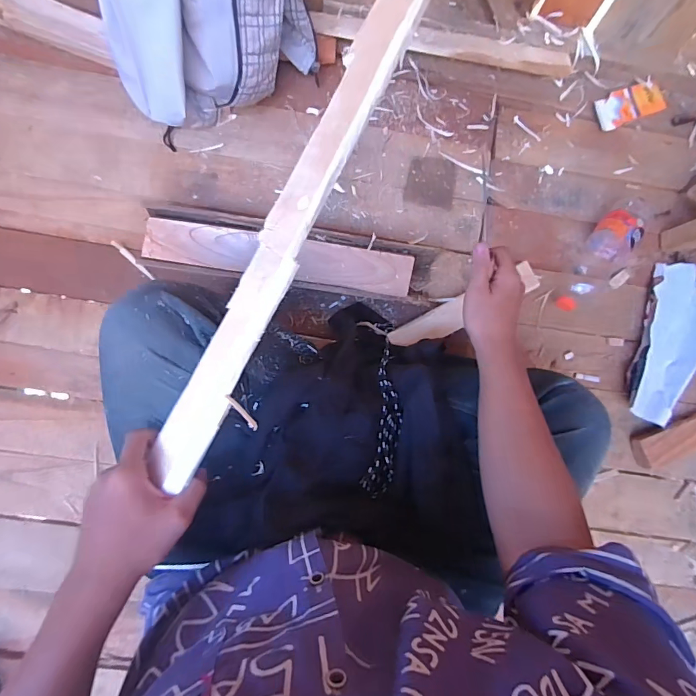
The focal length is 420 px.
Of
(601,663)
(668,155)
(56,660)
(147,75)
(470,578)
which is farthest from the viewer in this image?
(668,155)

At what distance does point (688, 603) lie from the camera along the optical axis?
0.677 meters

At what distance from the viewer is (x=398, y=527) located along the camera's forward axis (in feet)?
1.506

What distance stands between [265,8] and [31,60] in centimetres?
39.6

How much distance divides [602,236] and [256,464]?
0.631m

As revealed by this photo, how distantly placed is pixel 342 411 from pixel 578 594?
26.0 centimetres

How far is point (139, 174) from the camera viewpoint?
65.6cm

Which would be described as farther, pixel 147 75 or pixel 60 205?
pixel 60 205

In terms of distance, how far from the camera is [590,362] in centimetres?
70.6

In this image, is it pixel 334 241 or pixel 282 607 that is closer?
pixel 282 607

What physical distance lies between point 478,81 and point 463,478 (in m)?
0.642

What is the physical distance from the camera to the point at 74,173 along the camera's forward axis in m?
0.647

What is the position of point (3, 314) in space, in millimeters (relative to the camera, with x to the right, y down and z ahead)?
(-505, -49, 616)

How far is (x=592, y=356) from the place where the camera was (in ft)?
2.319

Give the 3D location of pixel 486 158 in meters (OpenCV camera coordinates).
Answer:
(0.230, -0.315, 0.706)

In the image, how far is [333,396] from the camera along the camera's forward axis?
46.6 cm

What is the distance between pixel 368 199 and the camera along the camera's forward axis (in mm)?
686

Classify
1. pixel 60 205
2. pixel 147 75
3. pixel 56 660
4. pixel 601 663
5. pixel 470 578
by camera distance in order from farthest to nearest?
pixel 60 205, pixel 147 75, pixel 470 578, pixel 56 660, pixel 601 663

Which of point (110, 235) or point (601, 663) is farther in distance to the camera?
point (110, 235)

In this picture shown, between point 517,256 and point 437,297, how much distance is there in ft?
0.505

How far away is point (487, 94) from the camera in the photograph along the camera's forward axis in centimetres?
71.1

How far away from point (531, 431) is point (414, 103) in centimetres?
56.0

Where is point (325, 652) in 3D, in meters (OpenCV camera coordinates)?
(-0.014, 0.192, 0.266)
